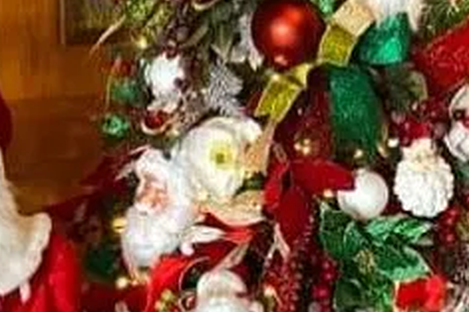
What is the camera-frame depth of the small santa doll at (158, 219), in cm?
183.9
